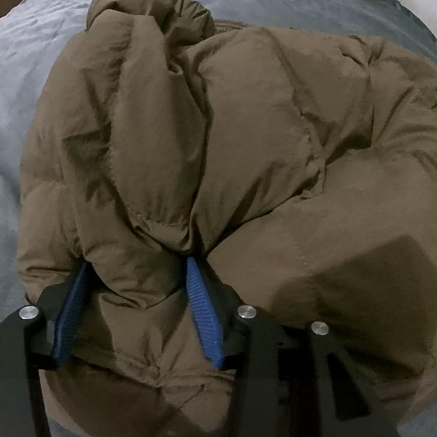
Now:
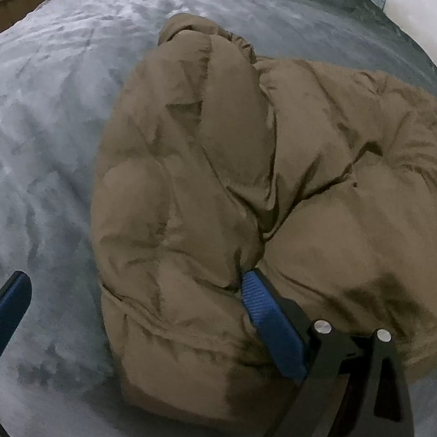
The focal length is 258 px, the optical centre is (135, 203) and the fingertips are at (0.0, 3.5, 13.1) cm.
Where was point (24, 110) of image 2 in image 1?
out of view
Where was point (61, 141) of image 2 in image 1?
[11, 143]
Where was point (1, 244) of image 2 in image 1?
out of view
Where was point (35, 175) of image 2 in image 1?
out of view
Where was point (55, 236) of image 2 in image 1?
out of view
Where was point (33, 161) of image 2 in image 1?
out of view
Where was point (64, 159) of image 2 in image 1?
[12, 162]
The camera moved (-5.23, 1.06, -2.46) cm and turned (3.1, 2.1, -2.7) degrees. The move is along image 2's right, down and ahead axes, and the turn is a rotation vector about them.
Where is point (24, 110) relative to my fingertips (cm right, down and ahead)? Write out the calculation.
In image 1: out of view, so can't triangulate
Depth by eye ~ 29.4 cm
Right of the camera ~ -14.2 cm
Down from the camera ~ -11.9 cm
From the fingertips = (right, down, depth) - fingertips = (-14.2, -11.9, 29.4) - (0.0, 3.5, 13.1) = (-14.2, -15.4, 16.3) cm
Between the fingers? no
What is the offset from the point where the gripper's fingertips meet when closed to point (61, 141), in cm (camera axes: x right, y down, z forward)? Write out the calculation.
In image 1: (11, 143)
Lens distortion: too large to triangulate
Depth by eye ~ 25.3 cm
Right of the camera ~ -7.6 cm
Down from the camera ~ -6.4 cm
From the fingertips = (right, down, depth) - fingertips = (-7.6, -6.4, 25.3) - (0.0, 3.5, 13.1) = (-7.6, -9.9, 12.2) cm
Between the fingers? no
